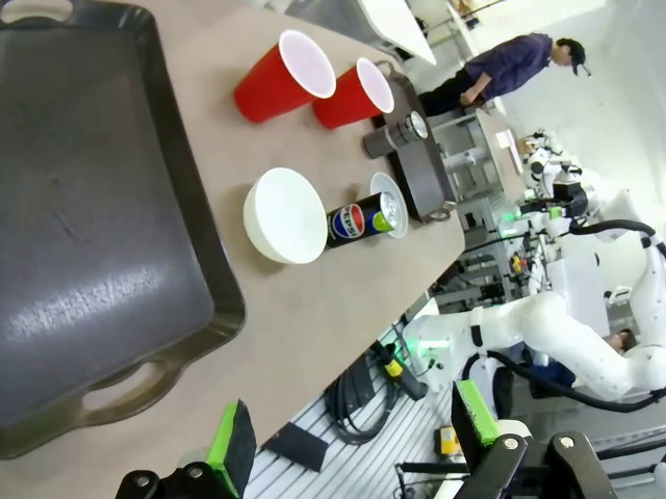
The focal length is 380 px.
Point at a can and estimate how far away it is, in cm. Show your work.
Position in the image: (373, 215)
Endpoints: (356, 202), (366, 236)
Size in pixels = √((366 - 356)² + (236 - 202)²) = 35 px
Physical size ≈ 4.5 cm
Depth = focal length × physical size / size in pixels = 380 × 4.5 / 35 = 48.9 cm
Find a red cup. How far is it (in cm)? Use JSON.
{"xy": [269, 87], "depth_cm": 41.0}
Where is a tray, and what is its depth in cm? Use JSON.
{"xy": [119, 281], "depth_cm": 28.9}
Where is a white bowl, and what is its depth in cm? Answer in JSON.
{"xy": [283, 210], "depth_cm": 42.3}
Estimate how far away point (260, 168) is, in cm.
46.4
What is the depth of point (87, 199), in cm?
27.9
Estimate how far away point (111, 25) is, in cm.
31.3
